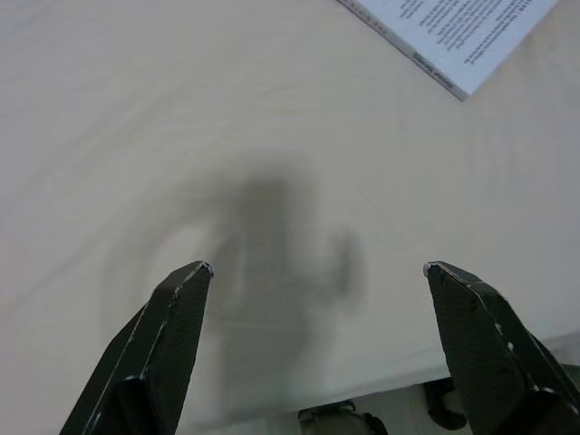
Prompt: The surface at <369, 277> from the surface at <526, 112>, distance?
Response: About 164mm, straight-line.

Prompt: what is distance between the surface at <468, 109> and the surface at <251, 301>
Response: Roughly 199mm in a straight line.

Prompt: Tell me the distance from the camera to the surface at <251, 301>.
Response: 227mm or so.

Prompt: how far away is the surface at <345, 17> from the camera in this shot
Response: Estimated at 272mm.

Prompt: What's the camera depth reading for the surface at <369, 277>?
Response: Looks like 232mm.

